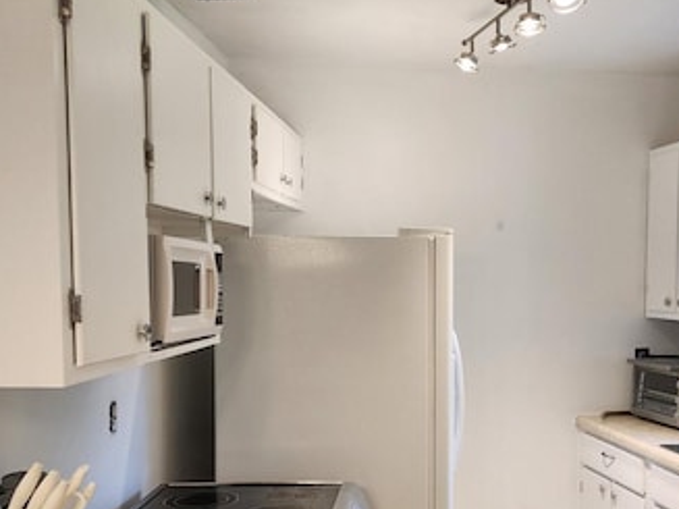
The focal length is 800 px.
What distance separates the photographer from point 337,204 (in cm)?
371

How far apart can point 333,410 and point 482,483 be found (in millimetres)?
1307

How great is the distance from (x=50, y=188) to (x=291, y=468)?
1.61 metres

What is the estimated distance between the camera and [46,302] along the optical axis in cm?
139

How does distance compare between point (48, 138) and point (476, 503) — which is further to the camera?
point (476, 503)

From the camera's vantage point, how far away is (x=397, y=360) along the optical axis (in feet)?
8.99

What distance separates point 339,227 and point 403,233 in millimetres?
738

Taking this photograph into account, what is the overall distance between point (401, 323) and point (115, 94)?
1.41 meters

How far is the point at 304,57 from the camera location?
145 inches

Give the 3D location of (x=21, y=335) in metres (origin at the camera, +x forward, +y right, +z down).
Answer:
(1.39, -0.53, 0.14)

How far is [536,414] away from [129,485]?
200 centimetres

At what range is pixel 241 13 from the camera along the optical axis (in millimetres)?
3060

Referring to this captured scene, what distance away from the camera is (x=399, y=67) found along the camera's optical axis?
12.3 ft

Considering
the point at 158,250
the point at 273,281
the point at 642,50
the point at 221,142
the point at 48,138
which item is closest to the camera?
the point at 48,138

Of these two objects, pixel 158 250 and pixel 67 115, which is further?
pixel 158 250

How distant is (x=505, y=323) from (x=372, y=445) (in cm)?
127

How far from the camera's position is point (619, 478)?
10.8ft

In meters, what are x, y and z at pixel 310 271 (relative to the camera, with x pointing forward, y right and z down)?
(2.78, -0.10, 0.06)

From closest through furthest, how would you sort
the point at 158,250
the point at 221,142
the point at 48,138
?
the point at 48,138
the point at 158,250
the point at 221,142

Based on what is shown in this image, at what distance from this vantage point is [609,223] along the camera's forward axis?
379 centimetres

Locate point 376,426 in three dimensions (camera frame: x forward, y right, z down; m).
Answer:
(2.73, 0.13, 0.60)

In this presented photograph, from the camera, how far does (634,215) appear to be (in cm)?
380

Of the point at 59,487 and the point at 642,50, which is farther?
the point at 642,50
